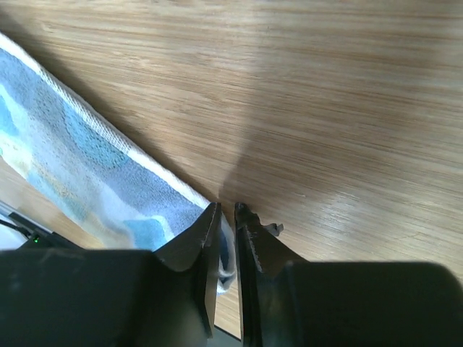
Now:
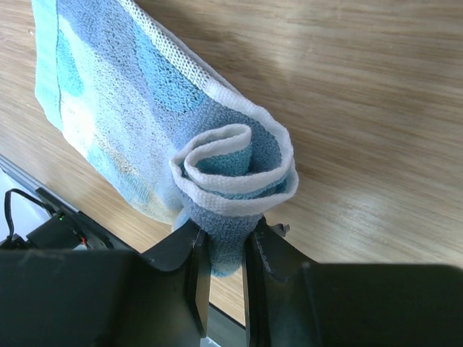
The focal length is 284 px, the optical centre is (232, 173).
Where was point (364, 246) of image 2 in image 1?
hidden
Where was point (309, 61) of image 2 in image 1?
[184, 131]
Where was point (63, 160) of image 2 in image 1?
[28, 189]
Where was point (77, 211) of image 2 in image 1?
[51, 232]
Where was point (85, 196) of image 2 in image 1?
[54, 219]
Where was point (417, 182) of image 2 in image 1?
[275, 211]
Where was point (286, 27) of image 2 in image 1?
[164, 110]
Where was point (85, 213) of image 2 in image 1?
[59, 234]
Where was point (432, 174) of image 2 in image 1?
[280, 206]
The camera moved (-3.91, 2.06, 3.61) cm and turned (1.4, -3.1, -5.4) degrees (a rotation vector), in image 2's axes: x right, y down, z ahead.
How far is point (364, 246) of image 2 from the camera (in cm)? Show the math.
Match in image 1: hidden, so can't triangulate
Estimated depth ≈ 13.0 cm
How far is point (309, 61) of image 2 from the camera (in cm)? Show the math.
Match in image 1: (184, 131)
Lens distortion: small
Corrected for the turn = (184, 131) rotated by (-1.4, 3.1, 5.4) degrees = (204, 135)
Disparity in x = 204 - 309 = -105 px
Pixels from centre = 204 - 232 = -28 px
Depth = (focal length × move right - pixels from centre × move ahead) / disparity = (284 × (-3.91) - (-28) × 3.61) / (-105) = (-1110.44 - (-101.08)) / (-105) = -1009.36 / (-105) = 9.6 cm
